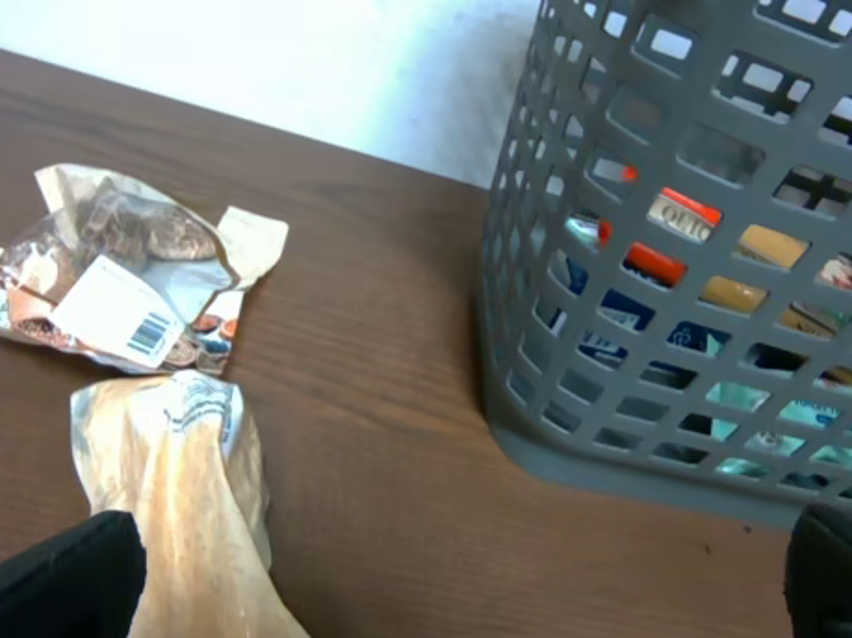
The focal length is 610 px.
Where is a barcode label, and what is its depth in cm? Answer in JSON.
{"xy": [116, 314], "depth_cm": 27.2}
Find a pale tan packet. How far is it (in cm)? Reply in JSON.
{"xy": [166, 436], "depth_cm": 21.5}
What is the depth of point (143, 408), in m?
0.23
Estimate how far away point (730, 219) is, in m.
0.20
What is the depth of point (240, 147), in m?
0.52
